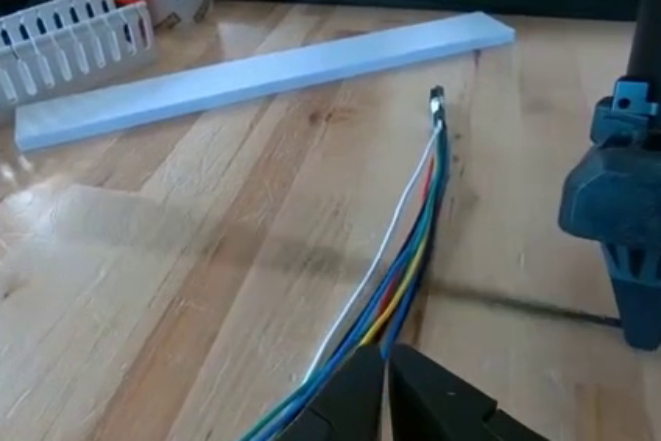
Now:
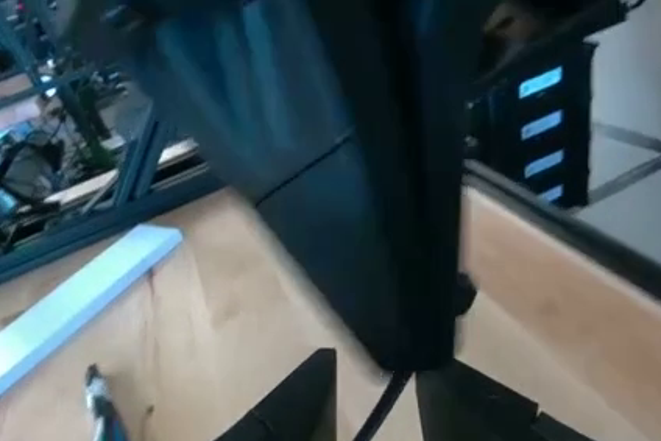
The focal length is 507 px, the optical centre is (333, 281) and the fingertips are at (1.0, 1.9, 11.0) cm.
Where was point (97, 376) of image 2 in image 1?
[441, 95]
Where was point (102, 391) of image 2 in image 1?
[443, 105]
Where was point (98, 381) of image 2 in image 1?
[441, 98]
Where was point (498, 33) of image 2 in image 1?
out of view
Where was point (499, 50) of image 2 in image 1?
out of view
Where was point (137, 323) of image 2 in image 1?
[460, 81]
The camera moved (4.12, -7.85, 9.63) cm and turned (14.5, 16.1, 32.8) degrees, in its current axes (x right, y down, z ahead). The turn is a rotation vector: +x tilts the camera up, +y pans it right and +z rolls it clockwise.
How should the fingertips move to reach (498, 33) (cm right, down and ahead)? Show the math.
Same point in image 1: out of view, so can't triangulate
Depth ≈ 14.0 cm
Right of the camera = (x - centre x) × depth / focal length = (498 - 333) × 14.0 / 507 = 4.6 cm
Down from the camera = (y - centre y) × depth / focal length = (33 - 281) × 14.0 / 507 = -6.8 cm
From the fingertips = (right, down, depth) - fingertips = (4.6, -6.8, 14.0) - (1.0, 1.9, 11.0) = (3.6, -8.7, 3.0) cm
Would closing now pinch that exact spot? no
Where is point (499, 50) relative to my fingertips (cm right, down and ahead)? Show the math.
Same point in image 1: out of view, so can't triangulate
Depth ≈ 15.0 cm
Right of the camera = (x - centre x) × depth / focal length = (499 - 333) × 15.0 / 507 = 4.9 cm
Down from the camera = (y - centre y) × depth / focal length = (50 - 281) × 15.0 / 507 = -6.8 cm
From the fingertips = (right, down, depth) - fingertips = (4.9, -6.8, 15.0) - (1.0, 1.9, 11.0) = (3.9, -8.7, 4.0) cm
Would closing now pinch that exact spot? no
